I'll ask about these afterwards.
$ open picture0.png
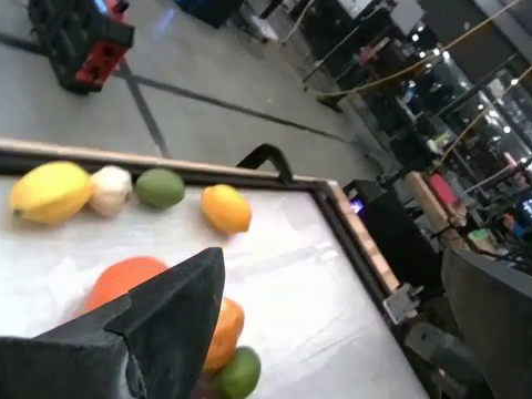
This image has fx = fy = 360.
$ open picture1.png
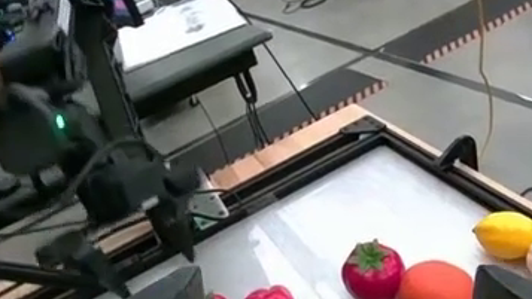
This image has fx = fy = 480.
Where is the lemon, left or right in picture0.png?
Left
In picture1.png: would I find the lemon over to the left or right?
Right
